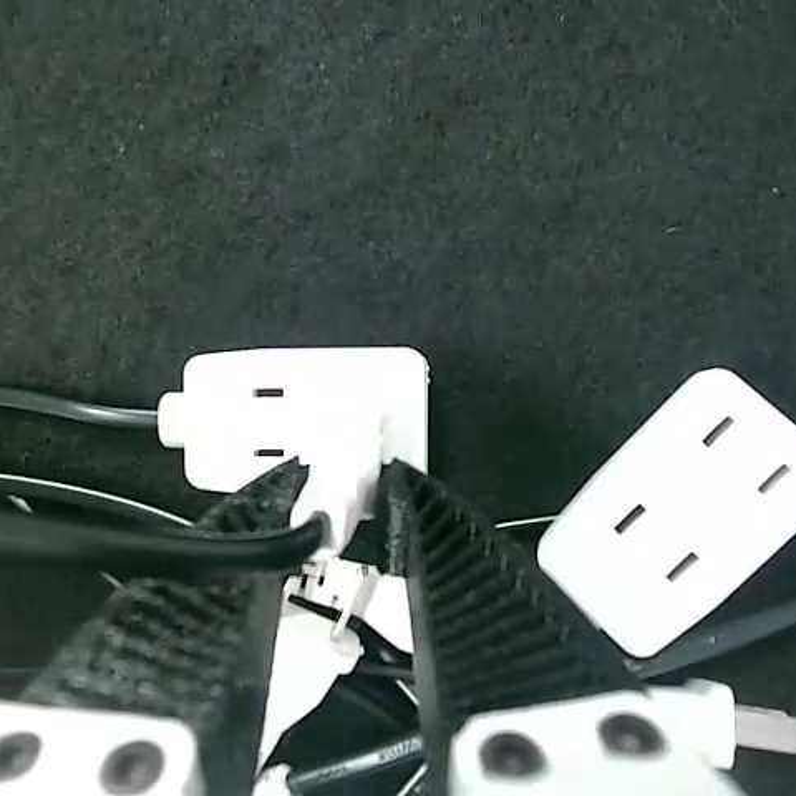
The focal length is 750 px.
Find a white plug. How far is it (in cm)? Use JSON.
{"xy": [342, 410], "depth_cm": 13.5}
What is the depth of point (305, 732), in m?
0.16
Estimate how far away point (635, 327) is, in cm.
15.5
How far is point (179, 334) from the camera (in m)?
0.17
